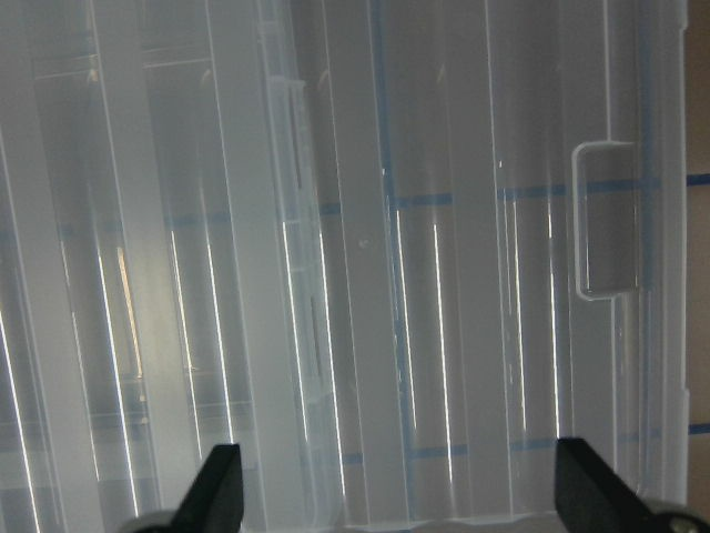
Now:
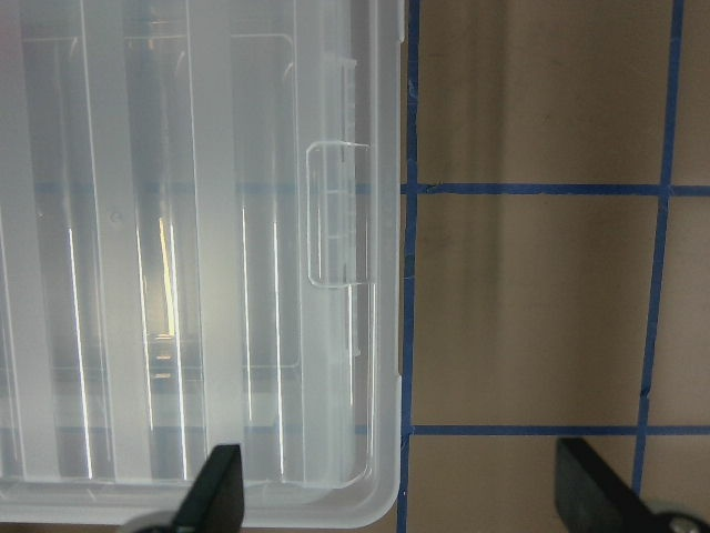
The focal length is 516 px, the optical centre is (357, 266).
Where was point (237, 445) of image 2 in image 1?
on the gripper
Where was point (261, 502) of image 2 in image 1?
out of view
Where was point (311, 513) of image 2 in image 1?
out of view
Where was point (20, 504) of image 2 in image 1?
out of view
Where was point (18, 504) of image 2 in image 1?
out of view
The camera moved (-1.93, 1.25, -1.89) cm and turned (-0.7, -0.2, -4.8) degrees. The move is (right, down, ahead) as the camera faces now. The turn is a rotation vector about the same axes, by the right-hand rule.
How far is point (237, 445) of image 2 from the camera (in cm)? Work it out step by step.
In image 1: it moves with the camera, so can't triangulate
Estimated depth ≈ 14.6 cm
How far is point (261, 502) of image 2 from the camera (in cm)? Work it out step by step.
In image 1: out of view, so can't triangulate
Estimated depth ≈ 35.1 cm
